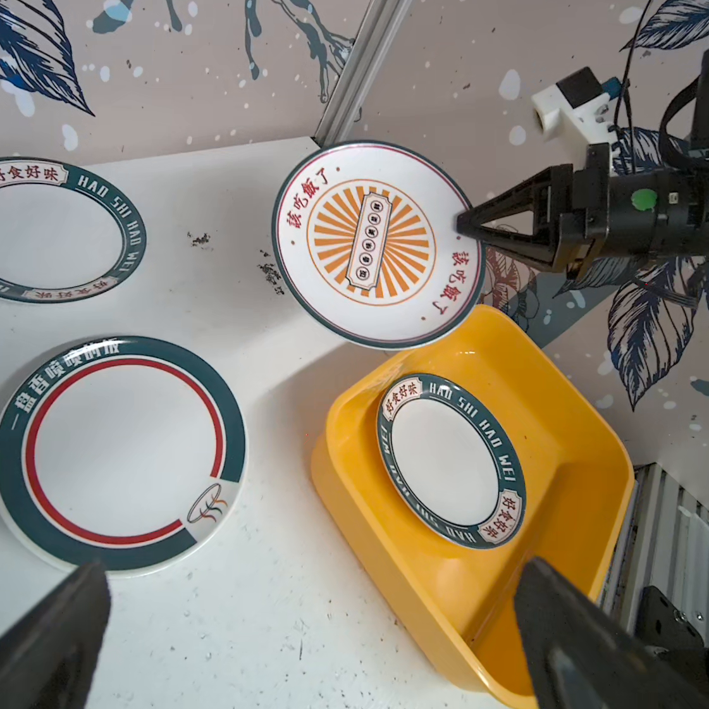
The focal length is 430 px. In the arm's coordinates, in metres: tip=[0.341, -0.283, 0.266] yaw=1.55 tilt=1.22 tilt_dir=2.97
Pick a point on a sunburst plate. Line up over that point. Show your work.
Sunburst plate: at (369, 246)
Where the gripper would land: (151, 685)
Offset right in the picture ≈ 0.093 m
Offset up in the picture ≈ 0.266 m
Picture right, in the arm's axes = (cos(yaw), sin(yaw)) = (cos(1.55), sin(1.55)) = (0.021, 1.000)
Picture up, in the arm's axes = (-sin(yaw), cos(yaw)) = (-1.000, 0.021)
Move = offset right × picture right + offset up × picture up = 0.093 × (0.021, 1.000) + 0.266 × (-1.000, 0.021) = (-0.264, 0.099) m
Goal = tip + move = (0.341, -0.283) + (-0.264, 0.099) = (0.077, -0.184) m
Length of the move = √((-0.264)² + 0.099²) = 0.282 m
Lined up before the move (within 0.02 m)? 0.282 ≥ 0.02, so no
